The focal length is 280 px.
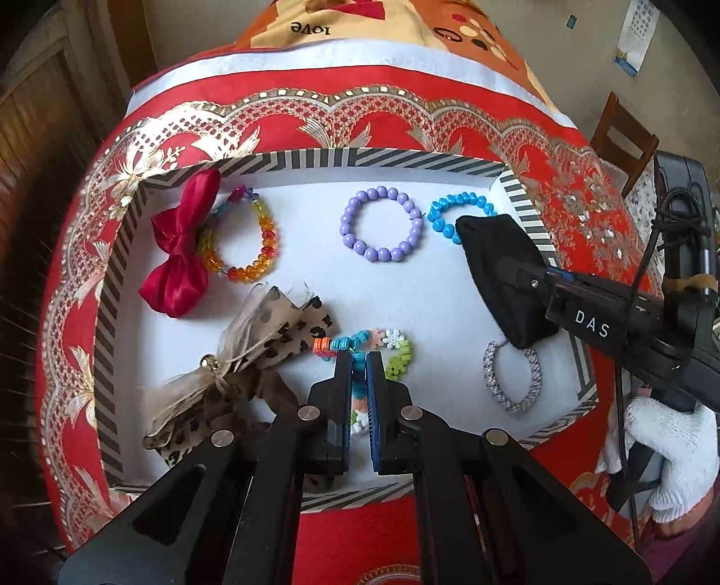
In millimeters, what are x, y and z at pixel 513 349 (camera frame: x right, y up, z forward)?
(116, -40, 179)

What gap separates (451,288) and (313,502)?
0.163 metres

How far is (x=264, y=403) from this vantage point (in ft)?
0.472

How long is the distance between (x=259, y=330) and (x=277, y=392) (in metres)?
0.034

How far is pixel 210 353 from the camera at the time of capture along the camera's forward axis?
0.147 metres

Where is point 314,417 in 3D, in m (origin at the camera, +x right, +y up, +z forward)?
(-0.012, -0.035, 0.073)

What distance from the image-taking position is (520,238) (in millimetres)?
175

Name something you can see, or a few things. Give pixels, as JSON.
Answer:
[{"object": "multicoloured bracelet", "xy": [360, 345]}, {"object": "tray", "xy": [112, 288]}]

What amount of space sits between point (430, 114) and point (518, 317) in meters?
0.228

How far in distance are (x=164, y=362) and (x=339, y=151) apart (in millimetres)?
196

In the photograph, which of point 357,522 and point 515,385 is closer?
point 357,522

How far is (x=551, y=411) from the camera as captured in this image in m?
0.163

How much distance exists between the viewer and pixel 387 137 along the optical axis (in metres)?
0.242

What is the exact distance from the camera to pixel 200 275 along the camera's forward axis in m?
0.144

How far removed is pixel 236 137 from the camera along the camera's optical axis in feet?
0.709

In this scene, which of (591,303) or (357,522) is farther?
(357,522)

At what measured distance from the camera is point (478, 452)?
6.1cm
